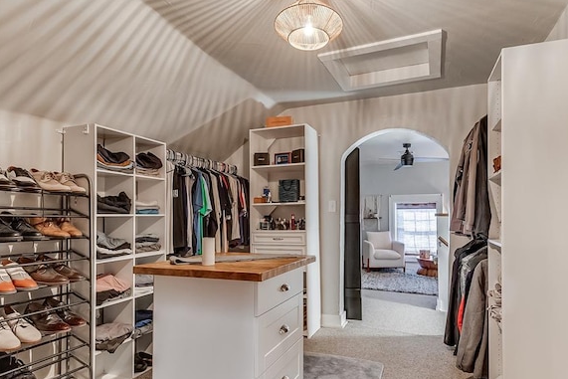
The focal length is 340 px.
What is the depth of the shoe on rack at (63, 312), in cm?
209.4
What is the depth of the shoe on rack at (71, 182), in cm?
209.0
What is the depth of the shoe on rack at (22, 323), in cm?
180.4
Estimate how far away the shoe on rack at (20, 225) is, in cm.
190.1
